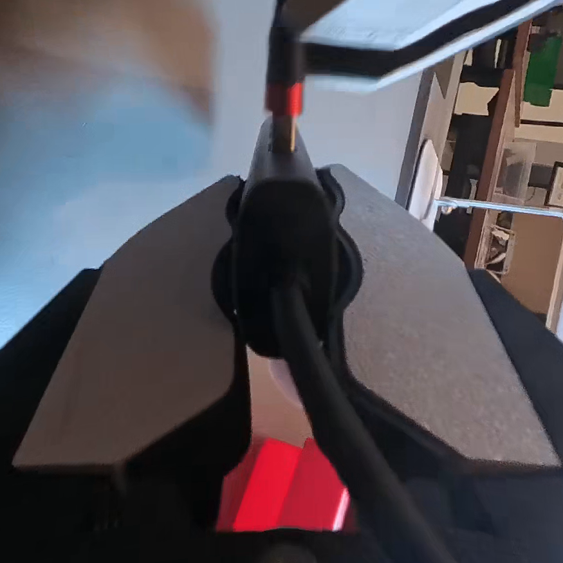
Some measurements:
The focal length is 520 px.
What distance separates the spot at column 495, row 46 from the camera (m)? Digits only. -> 1.917
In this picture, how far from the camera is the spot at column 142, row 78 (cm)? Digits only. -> 13.8
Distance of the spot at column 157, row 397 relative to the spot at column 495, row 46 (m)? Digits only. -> 2.249
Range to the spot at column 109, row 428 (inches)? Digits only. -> 2.8
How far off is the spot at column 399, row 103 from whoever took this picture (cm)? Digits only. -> 38.2
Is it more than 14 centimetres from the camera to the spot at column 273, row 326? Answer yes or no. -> No.
